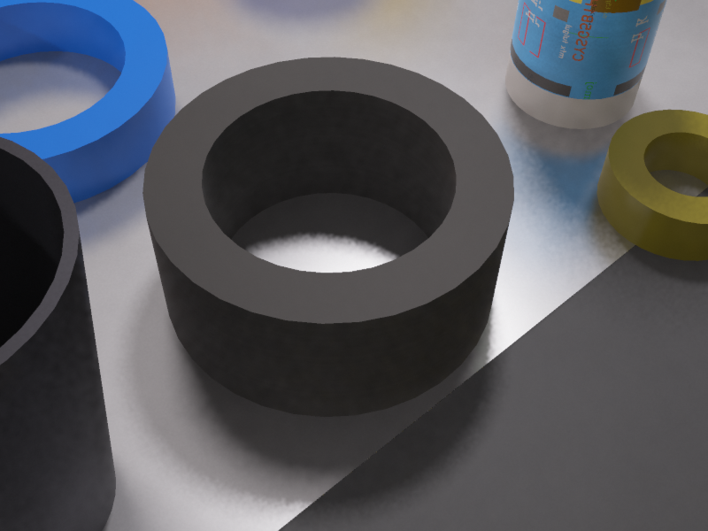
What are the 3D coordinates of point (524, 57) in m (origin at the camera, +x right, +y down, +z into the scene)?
(0.065, -0.079, 0.358)

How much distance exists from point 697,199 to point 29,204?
216mm

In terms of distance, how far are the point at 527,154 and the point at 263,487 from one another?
0.165 m

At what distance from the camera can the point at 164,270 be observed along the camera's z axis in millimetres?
273

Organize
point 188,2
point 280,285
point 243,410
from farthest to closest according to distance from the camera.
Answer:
1. point 188,2
2. point 243,410
3. point 280,285

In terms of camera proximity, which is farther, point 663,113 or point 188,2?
point 188,2

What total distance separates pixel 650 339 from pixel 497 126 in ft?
0.352

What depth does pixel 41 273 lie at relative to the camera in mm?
230

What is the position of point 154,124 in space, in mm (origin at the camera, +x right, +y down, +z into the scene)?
(-74, -52, 348)

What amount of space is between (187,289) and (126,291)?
59 mm

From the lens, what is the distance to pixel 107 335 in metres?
0.302

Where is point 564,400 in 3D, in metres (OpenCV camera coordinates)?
(0.065, 0.041, 0.290)

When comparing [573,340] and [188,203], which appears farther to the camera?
[573,340]

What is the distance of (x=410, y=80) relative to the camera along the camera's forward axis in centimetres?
31.0

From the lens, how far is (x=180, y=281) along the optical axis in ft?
0.863

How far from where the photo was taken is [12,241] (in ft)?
0.744

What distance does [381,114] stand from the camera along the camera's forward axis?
0.309 metres

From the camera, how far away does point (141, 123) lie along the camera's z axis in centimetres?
33.9

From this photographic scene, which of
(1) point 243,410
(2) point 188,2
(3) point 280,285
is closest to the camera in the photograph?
(3) point 280,285

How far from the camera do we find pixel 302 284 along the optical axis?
10.06 inches

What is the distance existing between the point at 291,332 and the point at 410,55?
0.182 meters

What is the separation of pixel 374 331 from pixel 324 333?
0.014 metres

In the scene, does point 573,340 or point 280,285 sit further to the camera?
point 573,340
